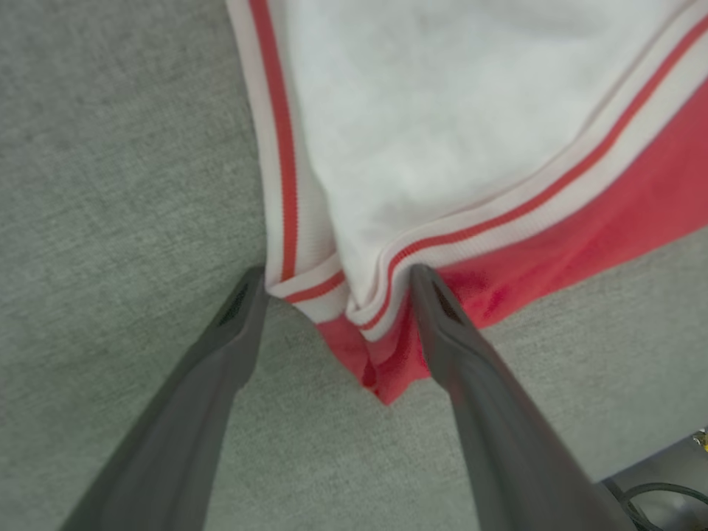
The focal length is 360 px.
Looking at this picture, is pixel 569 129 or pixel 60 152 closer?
pixel 60 152

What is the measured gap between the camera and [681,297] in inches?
4.67

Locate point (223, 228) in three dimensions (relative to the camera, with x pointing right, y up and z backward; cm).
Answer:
(-3.0, 0.9, -8.1)

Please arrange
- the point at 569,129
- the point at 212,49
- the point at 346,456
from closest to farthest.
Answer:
the point at 212,49 < the point at 569,129 < the point at 346,456

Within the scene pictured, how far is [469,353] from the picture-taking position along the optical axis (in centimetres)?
7.5

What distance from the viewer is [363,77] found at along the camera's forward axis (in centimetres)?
7.5

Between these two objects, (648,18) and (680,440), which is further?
(680,440)

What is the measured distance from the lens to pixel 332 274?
90mm

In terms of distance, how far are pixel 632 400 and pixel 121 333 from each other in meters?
0.173

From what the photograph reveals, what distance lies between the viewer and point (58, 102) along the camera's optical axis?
65mm

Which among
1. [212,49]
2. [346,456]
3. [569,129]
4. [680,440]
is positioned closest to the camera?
[212,49]

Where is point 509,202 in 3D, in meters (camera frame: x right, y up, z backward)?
(0.040, 0.016, -0.094)

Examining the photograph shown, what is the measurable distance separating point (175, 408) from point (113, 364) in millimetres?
42

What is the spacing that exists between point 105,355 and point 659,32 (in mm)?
155

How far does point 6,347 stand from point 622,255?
164 millimetres

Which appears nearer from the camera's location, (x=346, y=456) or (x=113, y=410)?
(x=113, y=410)

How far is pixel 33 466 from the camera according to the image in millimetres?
98

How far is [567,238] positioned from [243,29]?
0.091 meters

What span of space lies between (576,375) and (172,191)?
135mm

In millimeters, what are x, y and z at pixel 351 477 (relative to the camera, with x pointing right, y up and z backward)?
(-1, -73, -125)

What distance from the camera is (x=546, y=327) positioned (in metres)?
0.113

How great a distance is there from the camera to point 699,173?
9.7 centimetres

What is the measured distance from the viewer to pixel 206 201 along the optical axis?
0.078 m
